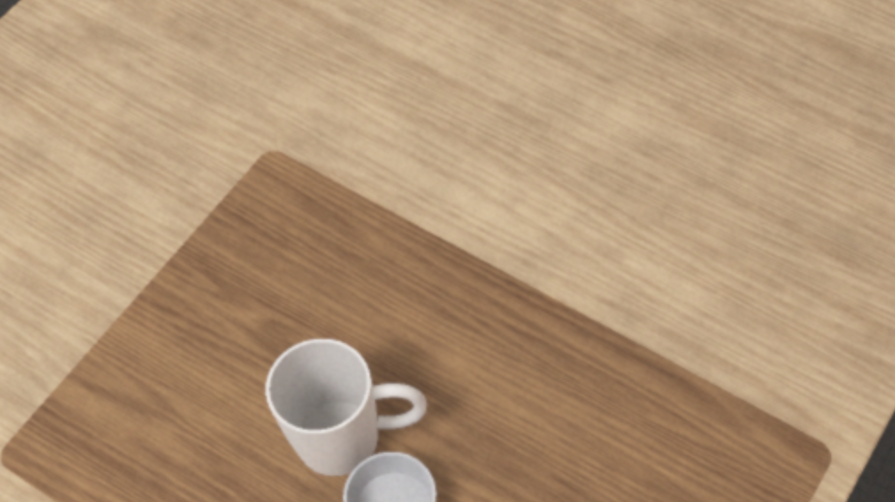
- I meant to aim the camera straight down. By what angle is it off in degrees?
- 32°.
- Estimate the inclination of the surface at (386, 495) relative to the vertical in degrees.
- 90°.
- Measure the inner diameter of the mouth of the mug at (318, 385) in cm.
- 7.2 cm.
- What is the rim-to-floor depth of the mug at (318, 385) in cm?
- 9.7 cm.
